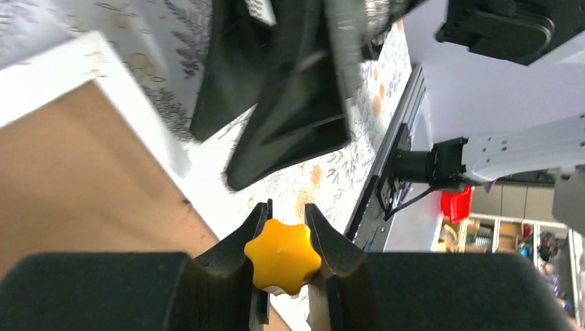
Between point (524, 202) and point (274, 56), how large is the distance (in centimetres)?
508.9

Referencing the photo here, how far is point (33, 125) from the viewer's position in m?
0.132

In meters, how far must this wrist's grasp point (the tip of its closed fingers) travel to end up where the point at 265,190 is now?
0.145

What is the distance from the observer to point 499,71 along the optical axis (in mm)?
678

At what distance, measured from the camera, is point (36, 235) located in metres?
0.135

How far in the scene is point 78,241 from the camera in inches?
5.82

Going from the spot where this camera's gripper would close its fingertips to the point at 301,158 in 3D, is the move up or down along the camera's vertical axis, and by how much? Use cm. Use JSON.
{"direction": "up", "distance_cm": 2.5}

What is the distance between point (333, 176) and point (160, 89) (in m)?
0.256

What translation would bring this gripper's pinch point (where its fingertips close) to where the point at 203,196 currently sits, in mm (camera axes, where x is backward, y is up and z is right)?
(-62, -1, -62)

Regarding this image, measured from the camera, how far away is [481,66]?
68.5cm

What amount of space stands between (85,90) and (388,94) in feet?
1.683

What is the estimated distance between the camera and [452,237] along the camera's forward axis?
11.126 ft

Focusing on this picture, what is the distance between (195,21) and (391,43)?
0.448m

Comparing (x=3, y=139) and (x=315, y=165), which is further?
(x=315, y=165)

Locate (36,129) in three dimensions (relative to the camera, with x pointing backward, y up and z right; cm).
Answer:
(-13.3, 1.8, -11.7)

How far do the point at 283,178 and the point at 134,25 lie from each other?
18.7cm

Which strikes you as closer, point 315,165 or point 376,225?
point 315,165

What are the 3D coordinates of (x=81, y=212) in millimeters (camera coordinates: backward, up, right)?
(-148, -22, -107)

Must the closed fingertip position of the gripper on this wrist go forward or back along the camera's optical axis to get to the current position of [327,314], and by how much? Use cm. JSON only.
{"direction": "back", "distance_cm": 9.2}

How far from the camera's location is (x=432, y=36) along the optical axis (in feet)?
2.228

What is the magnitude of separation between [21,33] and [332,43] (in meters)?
0.151

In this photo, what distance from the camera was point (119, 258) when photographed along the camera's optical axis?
1.33 inches

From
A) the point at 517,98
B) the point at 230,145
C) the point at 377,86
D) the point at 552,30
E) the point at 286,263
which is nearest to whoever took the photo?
the point at 286,263

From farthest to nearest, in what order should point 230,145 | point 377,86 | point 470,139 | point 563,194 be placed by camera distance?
1. point 563,194
2. point 377,86
3. point 470,139
4. point 230,145

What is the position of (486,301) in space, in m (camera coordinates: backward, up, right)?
(-0.031, -0.014, 0.020)

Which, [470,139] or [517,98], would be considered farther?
[517,98]

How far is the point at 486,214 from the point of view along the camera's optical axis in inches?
163.86
